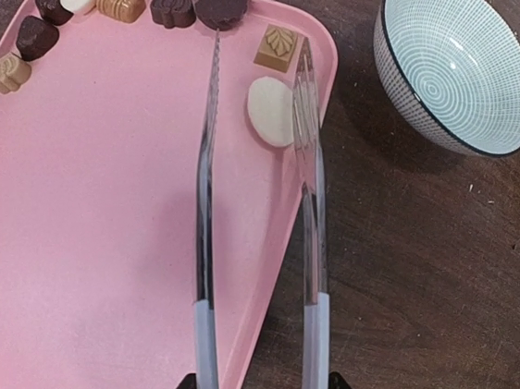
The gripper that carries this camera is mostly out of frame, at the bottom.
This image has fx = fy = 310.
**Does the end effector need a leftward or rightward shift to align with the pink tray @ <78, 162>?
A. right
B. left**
B.

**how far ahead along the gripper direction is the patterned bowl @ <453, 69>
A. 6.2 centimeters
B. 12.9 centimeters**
B.

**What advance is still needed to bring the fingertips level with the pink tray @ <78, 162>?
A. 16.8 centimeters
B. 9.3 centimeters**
B.

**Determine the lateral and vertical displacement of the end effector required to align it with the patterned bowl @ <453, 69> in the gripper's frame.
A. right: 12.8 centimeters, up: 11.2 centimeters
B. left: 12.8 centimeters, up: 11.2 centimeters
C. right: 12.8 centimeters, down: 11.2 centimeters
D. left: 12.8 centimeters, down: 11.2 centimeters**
A.

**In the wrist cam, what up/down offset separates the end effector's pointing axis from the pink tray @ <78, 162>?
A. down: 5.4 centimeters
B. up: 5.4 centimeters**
B.

